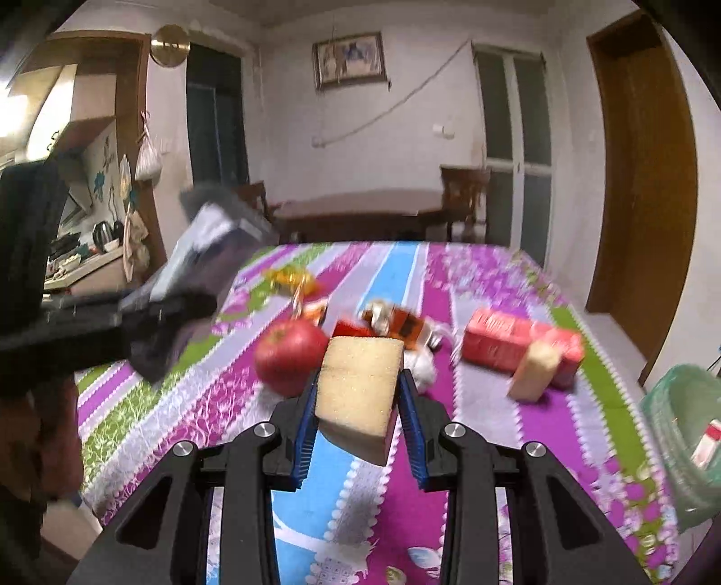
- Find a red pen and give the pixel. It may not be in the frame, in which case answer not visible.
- not visible
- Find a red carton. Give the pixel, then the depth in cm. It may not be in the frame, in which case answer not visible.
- x=518, y=347, 22.7 cm
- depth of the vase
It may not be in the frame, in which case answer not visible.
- not visible
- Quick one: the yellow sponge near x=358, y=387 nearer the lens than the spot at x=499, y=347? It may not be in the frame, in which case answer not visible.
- Yes.
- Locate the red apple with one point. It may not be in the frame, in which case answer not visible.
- x=291, y=358
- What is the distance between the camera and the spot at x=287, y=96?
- 181.9 cm.
